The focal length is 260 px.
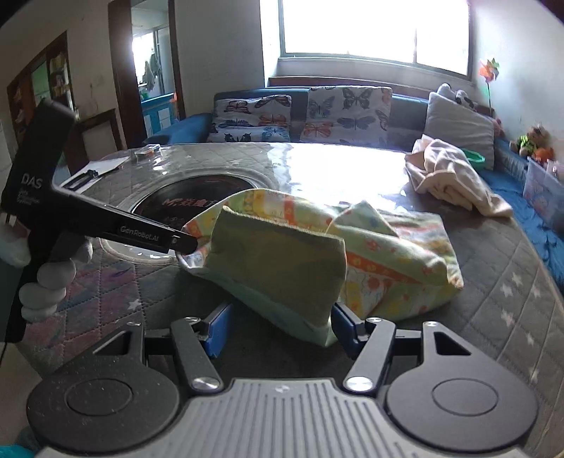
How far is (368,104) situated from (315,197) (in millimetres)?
1552

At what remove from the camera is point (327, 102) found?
1641 mm

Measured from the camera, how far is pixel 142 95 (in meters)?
3.03

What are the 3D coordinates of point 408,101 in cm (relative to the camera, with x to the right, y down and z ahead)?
(91.5, -103.8, 154.6)

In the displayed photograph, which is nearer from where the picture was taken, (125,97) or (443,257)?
(443,257)

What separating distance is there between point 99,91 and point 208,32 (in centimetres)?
147.9

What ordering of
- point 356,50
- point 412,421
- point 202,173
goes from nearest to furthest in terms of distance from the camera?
1. point 412,421
2. point 202,173
3. point 356,50

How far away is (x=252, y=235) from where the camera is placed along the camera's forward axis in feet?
0.58

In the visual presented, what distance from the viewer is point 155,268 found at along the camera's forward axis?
0.29m

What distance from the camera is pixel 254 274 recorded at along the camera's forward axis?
0.18 metres

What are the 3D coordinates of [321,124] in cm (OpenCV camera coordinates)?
(27.5, -84.2, 169.9)

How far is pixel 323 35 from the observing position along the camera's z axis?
2.02 m

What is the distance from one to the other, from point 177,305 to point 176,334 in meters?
0.19

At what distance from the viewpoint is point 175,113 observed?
3.38 meters

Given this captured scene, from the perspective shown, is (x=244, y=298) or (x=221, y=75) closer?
(x=244, y=298)

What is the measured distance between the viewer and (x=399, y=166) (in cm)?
52.1

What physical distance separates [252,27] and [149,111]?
1.97 metres

